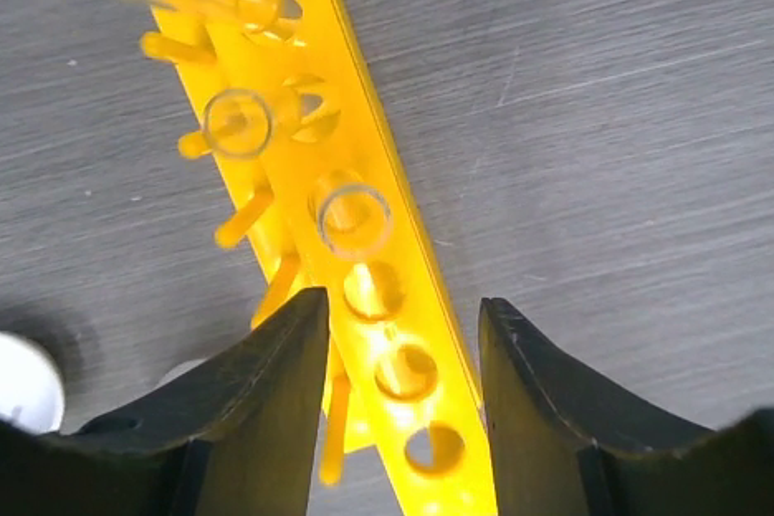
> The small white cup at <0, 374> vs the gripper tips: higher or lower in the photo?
The small white cup at <0, 374> is lower in the photo.
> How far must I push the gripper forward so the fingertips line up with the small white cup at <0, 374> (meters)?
The small white cup at <0, 374>: 0.058 meters.
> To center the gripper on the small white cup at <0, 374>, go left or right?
Left for the small white cup at <0, 374>.
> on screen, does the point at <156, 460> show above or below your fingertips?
In the frame, the point at <156, 460> is below the fingertips.
